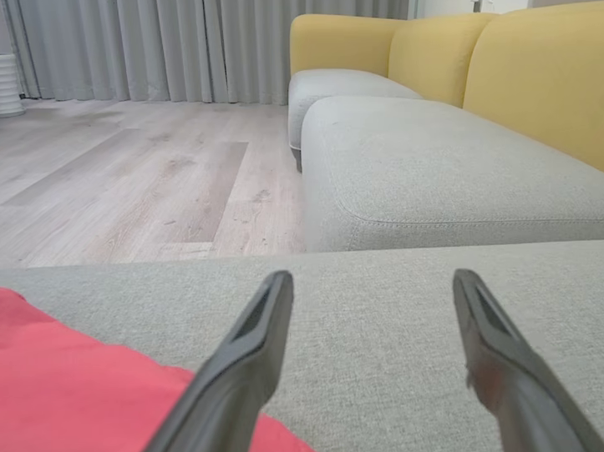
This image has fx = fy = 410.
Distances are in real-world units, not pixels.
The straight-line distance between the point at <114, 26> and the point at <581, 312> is 3.7 m.
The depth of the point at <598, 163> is 0.8 m.
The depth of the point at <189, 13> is 3.3 m.
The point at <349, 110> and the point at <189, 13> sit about 2.6 m from each other.
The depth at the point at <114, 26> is 3.3 m.
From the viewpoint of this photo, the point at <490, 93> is 1.3 m away.
